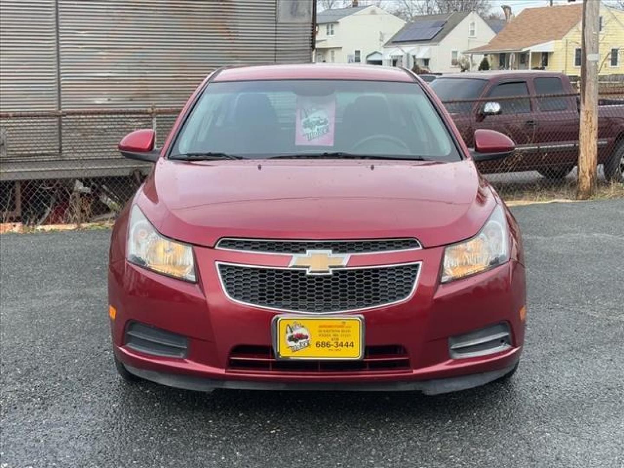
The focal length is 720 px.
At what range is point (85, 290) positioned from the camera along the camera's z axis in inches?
211

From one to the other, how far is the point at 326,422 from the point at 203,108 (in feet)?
6.67

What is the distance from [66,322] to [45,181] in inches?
174

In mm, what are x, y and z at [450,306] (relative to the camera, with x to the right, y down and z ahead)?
(563, 294, 2916)

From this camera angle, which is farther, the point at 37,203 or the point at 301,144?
the point at 37,203

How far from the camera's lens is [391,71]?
15.3 feet

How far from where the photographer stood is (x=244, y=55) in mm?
9656

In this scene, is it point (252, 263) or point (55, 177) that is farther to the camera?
point (55, 177)

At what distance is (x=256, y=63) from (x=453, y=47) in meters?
53.4

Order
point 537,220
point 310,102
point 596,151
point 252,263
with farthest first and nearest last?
point 596,151 > point 537,220 > point 310,102 > point 252,263

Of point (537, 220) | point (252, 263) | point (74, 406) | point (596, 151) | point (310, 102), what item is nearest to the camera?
point (252, 263)

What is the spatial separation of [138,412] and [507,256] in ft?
5.96

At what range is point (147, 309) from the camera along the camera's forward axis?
9.83 ft

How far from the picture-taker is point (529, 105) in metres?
10.3

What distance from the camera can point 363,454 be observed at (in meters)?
2.95

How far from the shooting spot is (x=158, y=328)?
9.86 ft

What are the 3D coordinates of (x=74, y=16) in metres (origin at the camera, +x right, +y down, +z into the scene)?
(-2.86, -2.63, 8.68)

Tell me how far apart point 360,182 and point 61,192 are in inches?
246

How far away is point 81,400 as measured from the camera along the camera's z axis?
3.47 meters

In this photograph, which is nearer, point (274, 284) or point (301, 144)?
point (274, 284)

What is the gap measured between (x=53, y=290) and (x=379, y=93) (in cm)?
285

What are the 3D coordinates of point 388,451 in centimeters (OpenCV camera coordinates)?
(32, 90, 297)

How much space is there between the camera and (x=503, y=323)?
3.07 meters
